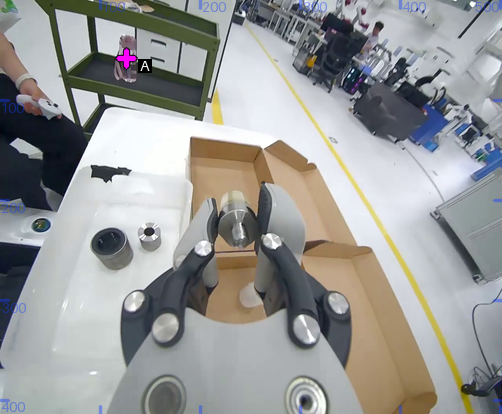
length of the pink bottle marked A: 21.5 centimetres
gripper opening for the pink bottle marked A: 10.3 centimetres
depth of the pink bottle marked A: 91.0 centimetres
